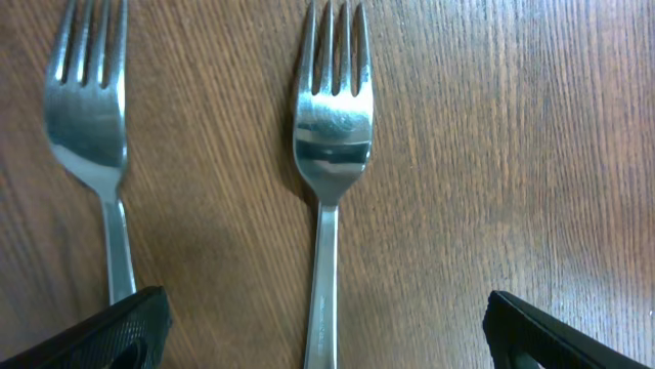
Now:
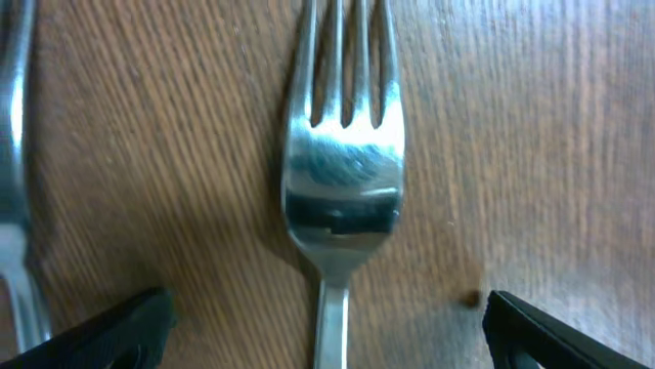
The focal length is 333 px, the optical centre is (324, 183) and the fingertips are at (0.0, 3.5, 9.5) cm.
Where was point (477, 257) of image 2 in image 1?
[430, 193]
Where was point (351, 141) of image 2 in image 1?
[339, 105]
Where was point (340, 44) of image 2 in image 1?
[331, 39]
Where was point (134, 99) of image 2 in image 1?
[190, 78]
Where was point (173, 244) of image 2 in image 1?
[214, 181]
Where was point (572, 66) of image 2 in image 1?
[493, 55]
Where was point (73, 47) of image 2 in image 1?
[150, 42]
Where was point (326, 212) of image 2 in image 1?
[322, 151]
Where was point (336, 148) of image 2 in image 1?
[329, 110]
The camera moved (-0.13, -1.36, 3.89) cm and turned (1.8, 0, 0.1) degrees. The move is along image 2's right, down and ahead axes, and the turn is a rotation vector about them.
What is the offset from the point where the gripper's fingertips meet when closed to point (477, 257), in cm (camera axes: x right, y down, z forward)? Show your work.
In image 1: (430, 193)
Lens distortion: small
With the camera's turn undone = (430, 193) rotated by (-1.8, 0, -0.1) degrees = (430, 203)
Disparity in y = 203 − 257 = -54 px
Pixels from centre = 203 − 183 = 20 px
Depth = (focal length × move down − pixels from centre × move ahead) ÷ disparity = (333 × (-1.36) − 20 × 3.89) ÷ (-54) = (-452.88 − 77.8) ÷ (-54) = -530.68 ÷ (-54) = 9.8 cm
Right of the camera = (x − centre x) × depth ÷ focal length = (477 − 324) × 9.8 ÷ 333 = 4.5 cm
Down from the camera = (y − centre y) × depth ÷ focal length = (257 − 183) × 9.8 ÷ 333 = 2.2 cm
Offset = (right, down, depth) − fingertips = (4.5, 2.2, 9.8) − (0.0, 3.5, 9.5) = (4.5, -1.3, 0.3) cm
Between the fingers? maybe
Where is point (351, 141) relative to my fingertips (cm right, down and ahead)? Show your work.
In image 1: (339, 105)
Lens distortion: small
With the camera's turn undone = (339, 105) rotated by (-1.8, 0, -0.1) degrees = (339, 116)
Disparity in y = 116 − 141 = -25 px
Pixels from centre = 116 − 183 = -67 px
Depth = (focal length × move down − pixels from centre × move ahead) ÷ disparity = (333 × (-1.36) − (-67) × 3.89) ÷ (-25) = (-452.88 − (-260.63)) ÷ (-25) = -192.25 ÷ (-25) = 7.7 cm
Right of the camera = (x − centre x) × depth ÷ focal length = (351 − 324) × 7.7 ÷ 333 = 0.6 cm
Down from the camera = (y − centre y) × depth ÷ focal length = (141 − 183) × 7.7 ÷ 333 = -1.0 cm
Offset = (right, down, depth) − fingertips = (0.6, -1.0, 7.7) − (0.0, 3.5, 9.5) = (0.6, -4.5, -1.8) cm
Between the fingers? no
